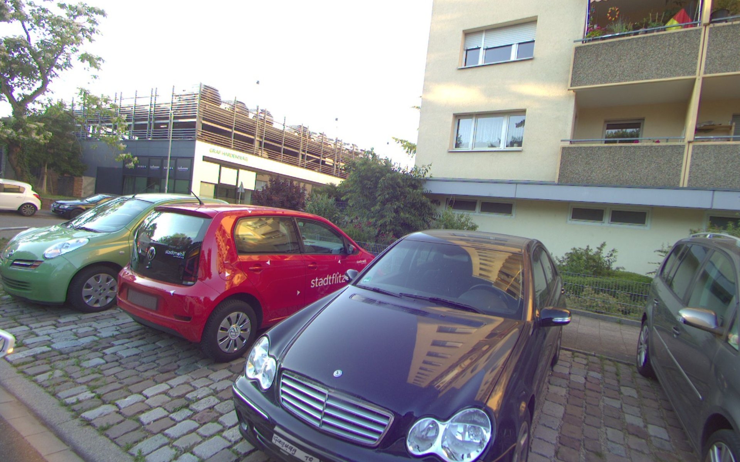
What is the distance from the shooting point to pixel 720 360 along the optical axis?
7.66ft

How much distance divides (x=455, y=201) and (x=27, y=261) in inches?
447

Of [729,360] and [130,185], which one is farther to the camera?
[130,185]

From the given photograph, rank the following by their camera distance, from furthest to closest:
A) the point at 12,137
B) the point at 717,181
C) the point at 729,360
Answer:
the point at 12,137, the point at 717,181, the point at 729,360

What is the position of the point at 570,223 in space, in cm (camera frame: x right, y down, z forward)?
(587, -51, 1121)

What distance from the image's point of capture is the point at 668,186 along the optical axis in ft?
31.4

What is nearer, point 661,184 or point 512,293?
point 512,293

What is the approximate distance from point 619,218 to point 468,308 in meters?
8.38

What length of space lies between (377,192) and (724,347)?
10.7m

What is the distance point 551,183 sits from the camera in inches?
427

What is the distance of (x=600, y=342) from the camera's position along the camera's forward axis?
531cm

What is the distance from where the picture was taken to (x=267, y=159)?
32.9 m

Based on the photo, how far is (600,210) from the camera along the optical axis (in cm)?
1081

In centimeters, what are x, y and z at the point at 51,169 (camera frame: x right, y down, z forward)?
(-2535, -549, 3008)

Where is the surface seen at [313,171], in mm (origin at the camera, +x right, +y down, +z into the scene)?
(-5732, -6695, 37761)

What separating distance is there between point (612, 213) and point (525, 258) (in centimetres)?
932

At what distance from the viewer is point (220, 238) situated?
3.64 meters

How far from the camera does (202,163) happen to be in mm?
28061

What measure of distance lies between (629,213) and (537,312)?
387 inches

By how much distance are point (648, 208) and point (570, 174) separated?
211cm

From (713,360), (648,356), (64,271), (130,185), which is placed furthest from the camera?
(130,185)

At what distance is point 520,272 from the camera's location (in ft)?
11.8

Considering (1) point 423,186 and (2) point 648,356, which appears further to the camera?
(1) point 423,186
